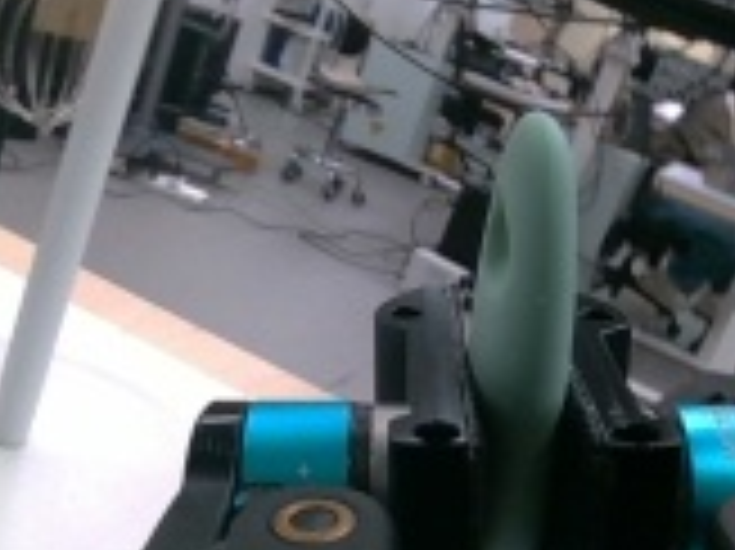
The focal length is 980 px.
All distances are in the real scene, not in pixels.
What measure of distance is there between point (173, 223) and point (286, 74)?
188.6 centimetres

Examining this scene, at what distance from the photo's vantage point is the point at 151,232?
114.60 inches

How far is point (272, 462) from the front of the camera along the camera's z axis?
8.9cm

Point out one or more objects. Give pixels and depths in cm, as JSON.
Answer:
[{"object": "green blade", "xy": [534, 236], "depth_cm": 8.6}]

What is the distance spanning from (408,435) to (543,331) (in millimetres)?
16

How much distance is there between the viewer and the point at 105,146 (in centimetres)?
40.7

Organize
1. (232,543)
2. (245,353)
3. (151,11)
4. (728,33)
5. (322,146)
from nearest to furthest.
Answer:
1. (232,543)
2. (151,11)
3. (245,353)
4. (728,33)
5. (322,146)

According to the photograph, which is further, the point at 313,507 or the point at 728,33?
the point at 728,33

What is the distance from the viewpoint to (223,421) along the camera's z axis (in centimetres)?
9.3

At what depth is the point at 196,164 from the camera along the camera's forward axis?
3.67 metres

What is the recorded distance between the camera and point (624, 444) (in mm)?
81

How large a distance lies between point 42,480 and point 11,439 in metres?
0.03

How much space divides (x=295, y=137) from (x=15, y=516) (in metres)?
4.22

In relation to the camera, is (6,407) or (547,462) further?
(6,407)

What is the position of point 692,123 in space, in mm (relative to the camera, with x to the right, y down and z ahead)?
(1139, -526, 3418)

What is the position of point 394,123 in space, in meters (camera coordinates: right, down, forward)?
(0.141, -0.753, 4.958)

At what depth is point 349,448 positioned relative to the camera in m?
0.09

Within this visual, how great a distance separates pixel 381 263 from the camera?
345.3 centimetres
